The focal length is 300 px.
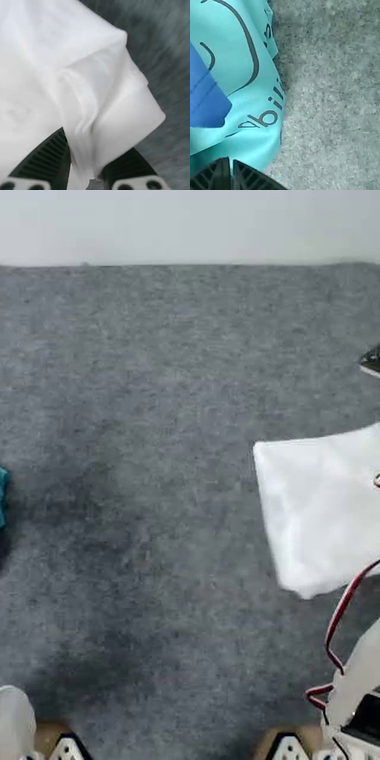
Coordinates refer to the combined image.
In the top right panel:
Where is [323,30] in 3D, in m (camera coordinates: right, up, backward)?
(0.028, 0.047, -0.230)

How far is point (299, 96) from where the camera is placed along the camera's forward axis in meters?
0.23

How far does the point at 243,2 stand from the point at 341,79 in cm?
9.9

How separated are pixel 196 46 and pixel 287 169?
13.5 centimetres

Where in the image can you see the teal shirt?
(235,42)

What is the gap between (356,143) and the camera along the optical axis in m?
0.24

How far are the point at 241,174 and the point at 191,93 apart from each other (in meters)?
0.04

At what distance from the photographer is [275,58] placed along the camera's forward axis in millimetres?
231

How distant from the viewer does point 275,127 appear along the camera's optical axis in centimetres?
18.6

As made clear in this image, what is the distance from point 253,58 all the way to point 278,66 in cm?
7.4

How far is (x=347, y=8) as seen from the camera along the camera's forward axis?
0.23 meters

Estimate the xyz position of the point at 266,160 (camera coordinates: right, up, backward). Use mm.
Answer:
(-13, -46, -208)

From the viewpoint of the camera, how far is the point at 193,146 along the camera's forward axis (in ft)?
0.58

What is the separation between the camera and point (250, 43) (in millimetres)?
162

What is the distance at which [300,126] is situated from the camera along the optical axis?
0.24 meters

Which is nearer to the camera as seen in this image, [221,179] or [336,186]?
[221,179]

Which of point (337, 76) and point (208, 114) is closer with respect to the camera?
point (208, 114)

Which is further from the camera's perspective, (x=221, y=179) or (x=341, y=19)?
(x=341, y=19)
